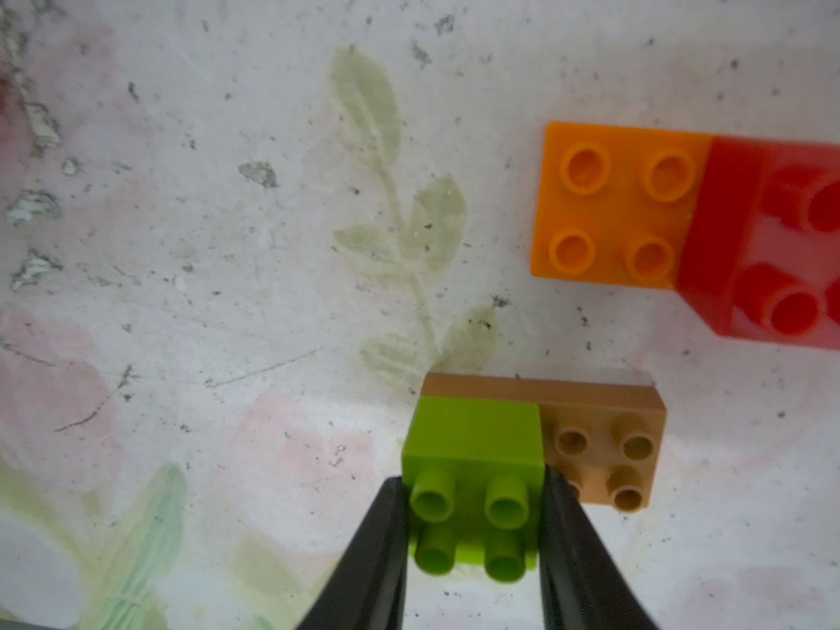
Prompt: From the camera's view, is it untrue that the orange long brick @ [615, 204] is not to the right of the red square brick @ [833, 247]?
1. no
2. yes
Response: 1

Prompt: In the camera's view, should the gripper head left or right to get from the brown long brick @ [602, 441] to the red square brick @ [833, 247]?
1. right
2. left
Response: 1

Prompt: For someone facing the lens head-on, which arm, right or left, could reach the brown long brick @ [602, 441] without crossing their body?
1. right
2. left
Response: 2

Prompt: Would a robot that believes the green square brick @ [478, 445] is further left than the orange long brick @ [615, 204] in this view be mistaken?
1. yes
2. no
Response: 2

